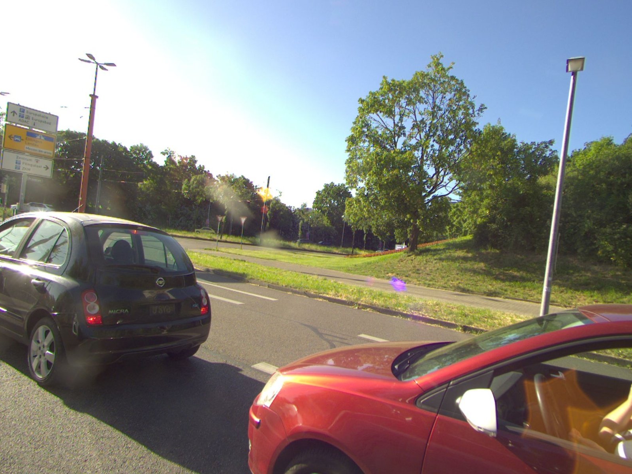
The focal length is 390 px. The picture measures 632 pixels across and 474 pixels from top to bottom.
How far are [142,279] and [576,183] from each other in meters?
21.1

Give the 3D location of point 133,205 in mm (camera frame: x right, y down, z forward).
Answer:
(-32545, -5281, 69534)

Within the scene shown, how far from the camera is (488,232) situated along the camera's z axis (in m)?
21.8

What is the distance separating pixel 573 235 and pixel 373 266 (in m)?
10.5

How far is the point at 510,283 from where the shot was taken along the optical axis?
1690 cm

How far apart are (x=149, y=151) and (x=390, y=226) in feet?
175

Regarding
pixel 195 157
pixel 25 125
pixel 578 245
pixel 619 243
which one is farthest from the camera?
pixel 195 157

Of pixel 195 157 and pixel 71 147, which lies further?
pixel 195 157

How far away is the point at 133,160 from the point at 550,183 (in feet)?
224

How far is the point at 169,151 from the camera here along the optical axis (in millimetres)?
75568

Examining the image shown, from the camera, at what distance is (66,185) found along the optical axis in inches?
2467

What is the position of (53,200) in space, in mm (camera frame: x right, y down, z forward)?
(-43506, -5892, 64808)

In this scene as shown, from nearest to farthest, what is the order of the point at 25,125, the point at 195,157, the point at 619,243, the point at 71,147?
the point at 619,243 → the point at 25,125 → the point at 71,147 → the point at 195,157

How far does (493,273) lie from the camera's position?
18.5 metres

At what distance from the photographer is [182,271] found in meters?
4.29

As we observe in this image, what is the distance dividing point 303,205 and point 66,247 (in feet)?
160

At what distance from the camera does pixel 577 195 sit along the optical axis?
62.3 ft

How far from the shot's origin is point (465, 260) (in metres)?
20.7

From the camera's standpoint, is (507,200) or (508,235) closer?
(508,235)

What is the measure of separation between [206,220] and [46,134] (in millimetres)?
55895

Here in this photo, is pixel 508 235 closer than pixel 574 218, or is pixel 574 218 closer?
pixel 574 218

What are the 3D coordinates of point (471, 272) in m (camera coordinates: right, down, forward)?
(7.56, 1.68, 18.96)

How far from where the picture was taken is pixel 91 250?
361 cm
